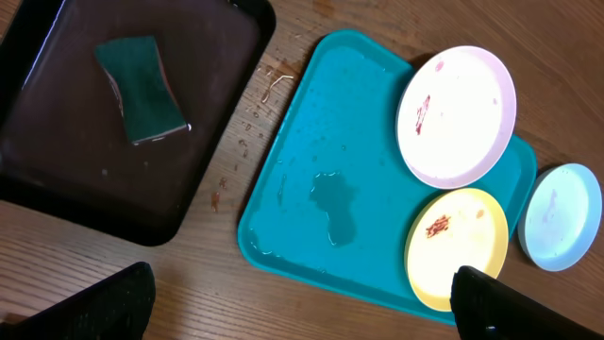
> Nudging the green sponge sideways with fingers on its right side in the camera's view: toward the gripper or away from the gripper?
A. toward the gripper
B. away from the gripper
B
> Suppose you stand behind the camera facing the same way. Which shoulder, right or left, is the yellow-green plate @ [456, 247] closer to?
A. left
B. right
B
